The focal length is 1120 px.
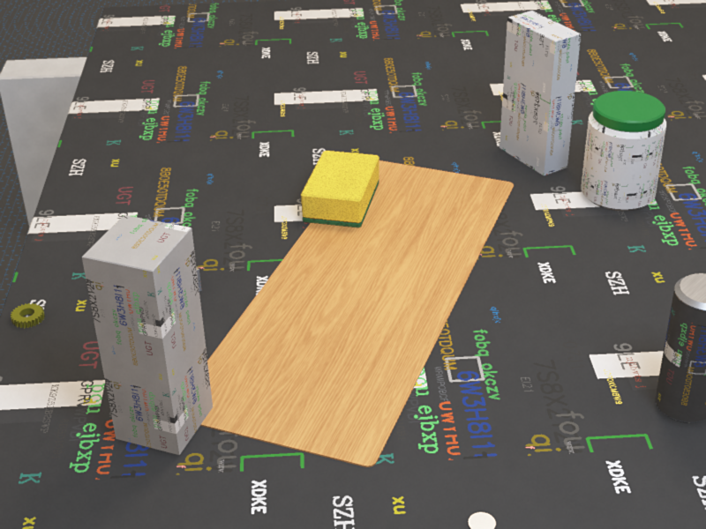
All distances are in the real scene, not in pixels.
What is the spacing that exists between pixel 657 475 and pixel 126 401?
0.463m

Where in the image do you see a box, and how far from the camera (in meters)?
(538, 91), 1.344 meters

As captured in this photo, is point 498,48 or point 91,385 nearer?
point 91,385

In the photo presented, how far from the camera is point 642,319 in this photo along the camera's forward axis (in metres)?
1.146

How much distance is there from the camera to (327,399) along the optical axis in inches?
41.36

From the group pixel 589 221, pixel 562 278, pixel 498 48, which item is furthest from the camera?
pixel 498 48

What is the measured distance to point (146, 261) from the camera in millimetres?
891

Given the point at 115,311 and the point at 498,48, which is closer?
the point at 115,311

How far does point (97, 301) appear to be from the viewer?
0.922 m

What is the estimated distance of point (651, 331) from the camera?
113.0cm

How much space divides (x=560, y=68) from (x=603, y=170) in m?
0.131

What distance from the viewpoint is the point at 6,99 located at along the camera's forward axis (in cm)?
255.2

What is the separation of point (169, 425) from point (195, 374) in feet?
0.165

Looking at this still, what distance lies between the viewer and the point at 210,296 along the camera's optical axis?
1193 mm

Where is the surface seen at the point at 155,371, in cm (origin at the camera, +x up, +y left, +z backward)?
(-9.0, 16.6, -94.3)

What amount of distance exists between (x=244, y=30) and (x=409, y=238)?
661mm

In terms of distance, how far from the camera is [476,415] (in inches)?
40.59

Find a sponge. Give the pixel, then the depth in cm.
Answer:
[341, 189], 129.4 cm

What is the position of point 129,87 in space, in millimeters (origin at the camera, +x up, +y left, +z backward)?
(255, 323, -1621)
